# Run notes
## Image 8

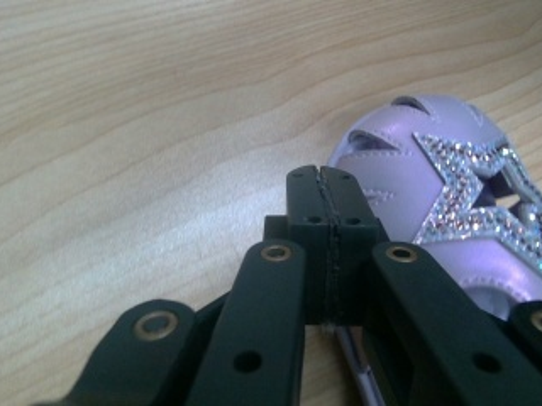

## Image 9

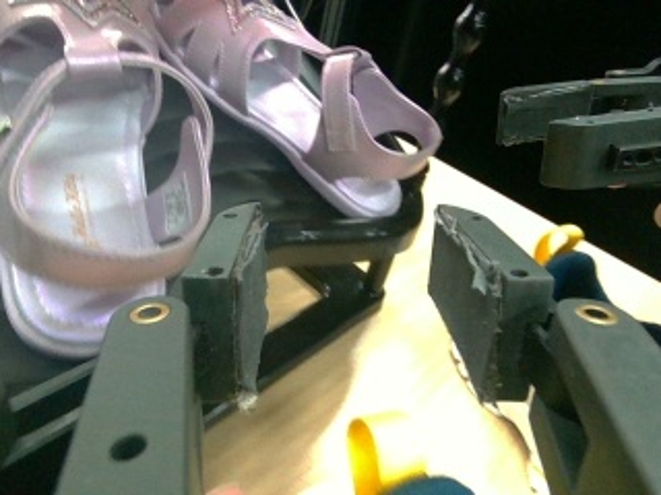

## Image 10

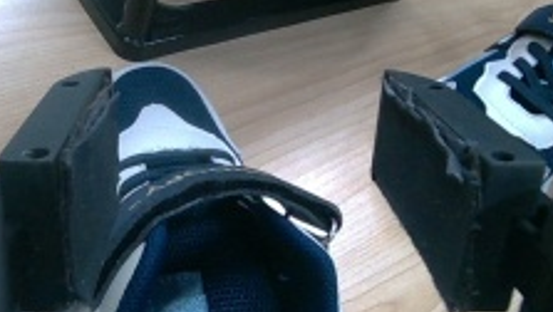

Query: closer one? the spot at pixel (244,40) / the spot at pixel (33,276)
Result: That would be the spot at pixel (33,276).
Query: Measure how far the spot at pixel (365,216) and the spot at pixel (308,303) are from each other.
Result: The distance is about 5.7 inches.
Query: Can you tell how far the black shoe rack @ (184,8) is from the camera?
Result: Estimated at 13.0 inches.
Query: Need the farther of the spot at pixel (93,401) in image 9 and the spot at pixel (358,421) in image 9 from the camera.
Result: Probably the spot at pixel (358,421) in image 9.
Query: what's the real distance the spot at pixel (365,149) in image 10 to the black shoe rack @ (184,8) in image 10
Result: Best guess: 5.6 inches.
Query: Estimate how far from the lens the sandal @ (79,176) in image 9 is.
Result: 6.8 inches.
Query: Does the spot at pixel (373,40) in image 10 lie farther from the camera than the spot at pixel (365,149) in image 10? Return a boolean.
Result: True
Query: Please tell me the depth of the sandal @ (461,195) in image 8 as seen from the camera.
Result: I'd estimate 3.4 inches.
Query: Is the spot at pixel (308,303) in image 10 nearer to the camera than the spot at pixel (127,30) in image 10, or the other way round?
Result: Should be the spot at pixel (308,303) in image 10.
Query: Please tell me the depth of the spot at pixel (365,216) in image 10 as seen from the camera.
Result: It's roughly 11.6 inches from the lens.
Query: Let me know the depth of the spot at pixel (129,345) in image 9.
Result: Somewhere near 2.5 inches.
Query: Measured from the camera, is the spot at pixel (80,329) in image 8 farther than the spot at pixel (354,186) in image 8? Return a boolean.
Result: True
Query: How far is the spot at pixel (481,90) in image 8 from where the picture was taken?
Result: Looks like 6.3 inches.
